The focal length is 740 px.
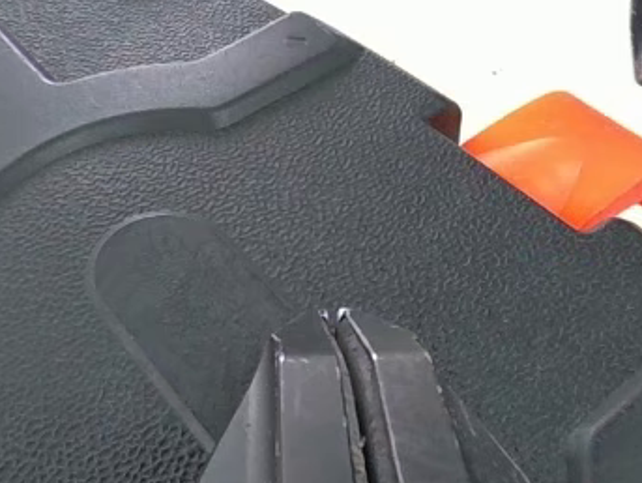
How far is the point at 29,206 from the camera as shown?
0.409ft

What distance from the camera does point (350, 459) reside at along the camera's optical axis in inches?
2.50

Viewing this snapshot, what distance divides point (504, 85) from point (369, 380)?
0.186m

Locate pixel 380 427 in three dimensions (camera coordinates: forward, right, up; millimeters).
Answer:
(68, 5, -17)

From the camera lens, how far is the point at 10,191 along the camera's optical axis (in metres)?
0.127

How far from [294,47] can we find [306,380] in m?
0.101

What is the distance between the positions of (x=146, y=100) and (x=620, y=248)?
90 millimetres

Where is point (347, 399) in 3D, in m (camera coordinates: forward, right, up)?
(0.071, 0.002, -0.015)

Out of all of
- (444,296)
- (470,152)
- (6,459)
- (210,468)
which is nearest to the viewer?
(210,468)

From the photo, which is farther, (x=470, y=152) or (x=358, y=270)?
(x=470, y=152)

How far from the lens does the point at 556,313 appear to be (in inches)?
4.55

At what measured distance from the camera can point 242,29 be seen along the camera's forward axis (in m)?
0.166

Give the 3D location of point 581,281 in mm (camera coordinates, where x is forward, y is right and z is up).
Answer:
(120, 41, -7)

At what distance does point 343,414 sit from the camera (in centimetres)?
6.8

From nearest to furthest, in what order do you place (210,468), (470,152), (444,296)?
(210,468) → (444,296) → (470,152)

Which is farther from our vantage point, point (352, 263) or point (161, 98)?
point (161, 98)

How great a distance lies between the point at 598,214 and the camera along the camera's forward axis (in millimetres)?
131

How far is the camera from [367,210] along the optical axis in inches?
5.03

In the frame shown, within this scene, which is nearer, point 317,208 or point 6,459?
point 6,459

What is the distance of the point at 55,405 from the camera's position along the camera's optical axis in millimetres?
100

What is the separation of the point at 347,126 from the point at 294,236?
0.101 feet
